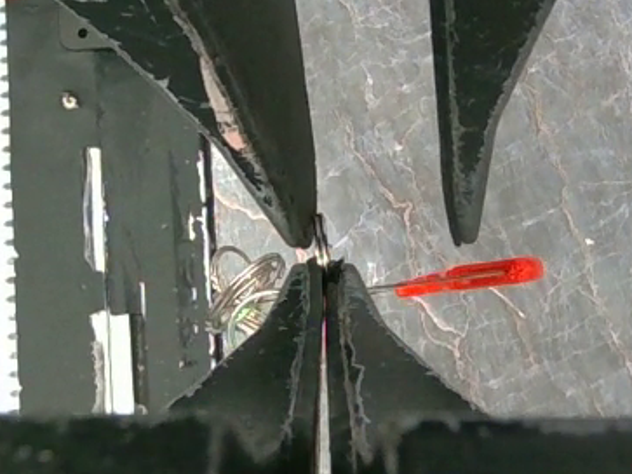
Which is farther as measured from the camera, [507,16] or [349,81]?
[349,81]

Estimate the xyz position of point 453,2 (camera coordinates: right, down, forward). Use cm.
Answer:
(1.7, -2.8, 8.9)

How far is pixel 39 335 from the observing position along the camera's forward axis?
1.433 feet

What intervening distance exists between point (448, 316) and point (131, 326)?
18.0 cm

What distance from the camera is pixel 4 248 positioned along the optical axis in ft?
1.447

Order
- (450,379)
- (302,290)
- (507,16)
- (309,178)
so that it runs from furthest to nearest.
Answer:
1. (450,379)
2. (309,178)
3. (302,290)
4. (507,16)

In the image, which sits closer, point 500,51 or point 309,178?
point 500,51

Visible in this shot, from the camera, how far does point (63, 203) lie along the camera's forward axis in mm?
439

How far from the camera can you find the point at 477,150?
0.392 ft

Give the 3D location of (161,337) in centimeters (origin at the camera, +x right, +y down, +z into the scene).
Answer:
(-8.8, 5.6, 43.4)

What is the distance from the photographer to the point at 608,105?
426 millimetres

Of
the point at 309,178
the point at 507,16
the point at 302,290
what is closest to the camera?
the point at 507,16

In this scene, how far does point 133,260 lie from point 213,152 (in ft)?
0.254

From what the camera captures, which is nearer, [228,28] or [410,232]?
[228,28]

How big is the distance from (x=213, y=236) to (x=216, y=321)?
0.160ft

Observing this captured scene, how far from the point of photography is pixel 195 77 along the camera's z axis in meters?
0.109

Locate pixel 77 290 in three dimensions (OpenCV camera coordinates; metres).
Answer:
(-0.136, 0.030, 0.437)

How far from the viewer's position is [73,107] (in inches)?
17.33

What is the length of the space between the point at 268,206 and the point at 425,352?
0.988ft

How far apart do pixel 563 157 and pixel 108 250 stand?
0.267 meters

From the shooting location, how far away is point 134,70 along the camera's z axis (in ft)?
1.444

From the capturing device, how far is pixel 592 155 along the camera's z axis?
16.74 inches
